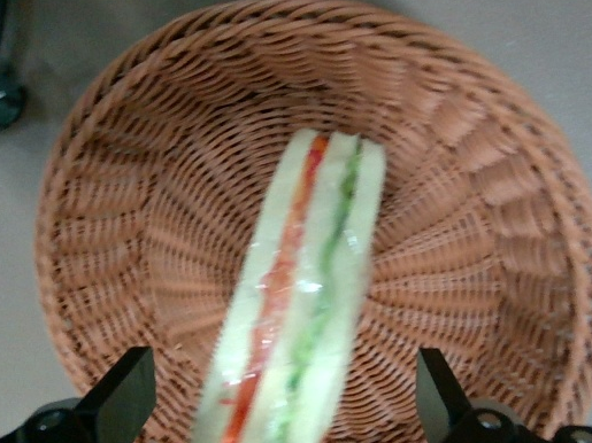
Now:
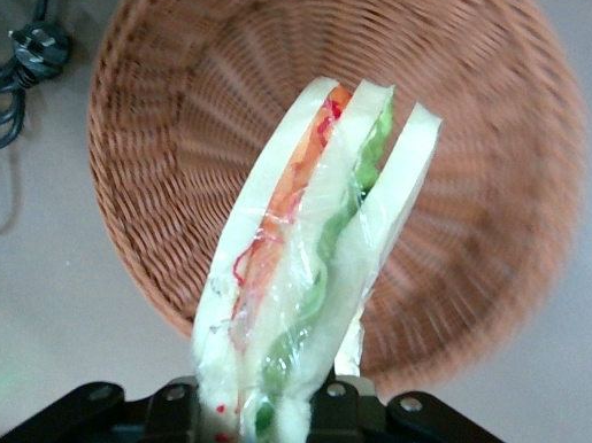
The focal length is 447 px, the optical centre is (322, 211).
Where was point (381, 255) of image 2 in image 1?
moved
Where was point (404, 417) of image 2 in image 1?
on the gripper
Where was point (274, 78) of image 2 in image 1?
[265, 178]
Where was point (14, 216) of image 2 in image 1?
out of view
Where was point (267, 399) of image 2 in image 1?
moved
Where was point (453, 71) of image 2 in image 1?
[466, 204]
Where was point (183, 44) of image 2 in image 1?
[163, 129]
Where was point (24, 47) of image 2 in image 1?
out of view
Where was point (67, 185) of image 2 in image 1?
[1, 250]
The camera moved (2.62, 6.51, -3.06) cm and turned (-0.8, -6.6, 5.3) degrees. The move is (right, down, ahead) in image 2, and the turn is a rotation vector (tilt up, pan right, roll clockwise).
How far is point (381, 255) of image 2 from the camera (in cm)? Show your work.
Same point in image 1: it moved, so can't triangulate
Depth by eye ≈ 12.8 cm
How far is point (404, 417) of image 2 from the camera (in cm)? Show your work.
Same point in image 1: it moves with the camera, so can't triangulate
Depth by eye ≈ 10.5 cm
